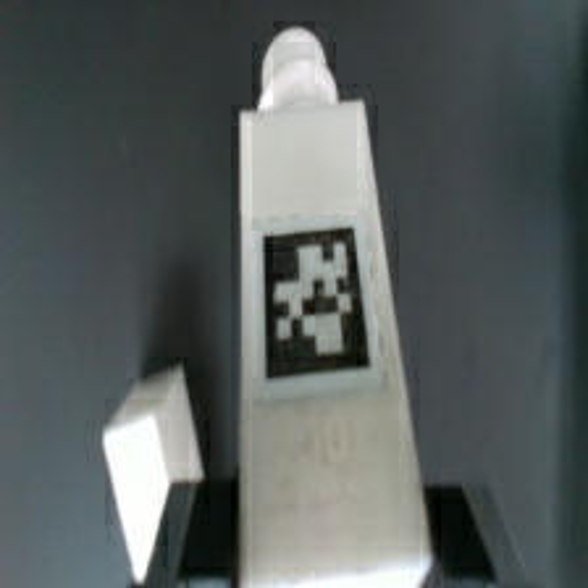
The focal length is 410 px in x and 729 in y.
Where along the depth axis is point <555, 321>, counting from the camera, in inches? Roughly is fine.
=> 7
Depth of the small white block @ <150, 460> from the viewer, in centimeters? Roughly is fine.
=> 15
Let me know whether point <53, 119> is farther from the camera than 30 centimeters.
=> No
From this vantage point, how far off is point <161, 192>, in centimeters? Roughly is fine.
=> 17
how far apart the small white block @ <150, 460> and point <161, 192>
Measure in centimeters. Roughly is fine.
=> 6
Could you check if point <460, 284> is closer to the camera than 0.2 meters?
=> Yes
